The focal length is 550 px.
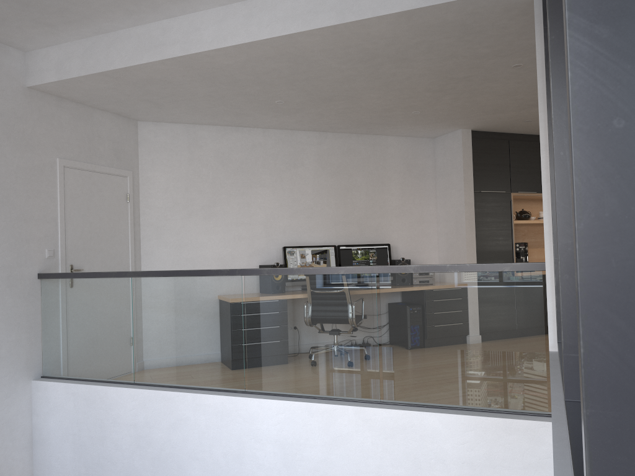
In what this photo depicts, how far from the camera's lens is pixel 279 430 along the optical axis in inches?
148

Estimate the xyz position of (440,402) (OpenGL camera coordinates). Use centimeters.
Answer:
(77, -103, -344)

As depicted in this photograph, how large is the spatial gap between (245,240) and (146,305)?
7.27 ft

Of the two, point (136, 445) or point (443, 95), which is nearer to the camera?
point (136, 445)

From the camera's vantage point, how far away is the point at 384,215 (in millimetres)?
7133

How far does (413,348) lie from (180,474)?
2.00 meters

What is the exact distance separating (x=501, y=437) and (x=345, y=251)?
3.79 m

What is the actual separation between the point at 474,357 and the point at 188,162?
4048mm

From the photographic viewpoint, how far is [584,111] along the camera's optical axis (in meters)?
0.77

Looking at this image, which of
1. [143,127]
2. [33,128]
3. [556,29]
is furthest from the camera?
[143,127]

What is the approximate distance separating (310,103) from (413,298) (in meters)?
2.74

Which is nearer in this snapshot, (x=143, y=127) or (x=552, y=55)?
(x=552, y=55)

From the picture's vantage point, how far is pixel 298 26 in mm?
3735

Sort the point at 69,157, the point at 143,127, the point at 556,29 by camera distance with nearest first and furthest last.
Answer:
the point at 556,29 → the point at 69,157 → the point at 143,127

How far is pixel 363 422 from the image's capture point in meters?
3.52

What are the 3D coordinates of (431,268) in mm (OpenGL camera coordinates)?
(714, -192, -3449)

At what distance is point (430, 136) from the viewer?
7.35 metres

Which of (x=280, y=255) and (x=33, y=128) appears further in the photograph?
(x=280, y=255)

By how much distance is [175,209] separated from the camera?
241 inches

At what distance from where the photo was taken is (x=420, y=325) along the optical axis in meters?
3.49

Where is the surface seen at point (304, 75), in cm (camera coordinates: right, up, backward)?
(-11, 137, -466)

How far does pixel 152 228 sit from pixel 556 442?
509 cm

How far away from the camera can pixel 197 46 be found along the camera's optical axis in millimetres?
4046
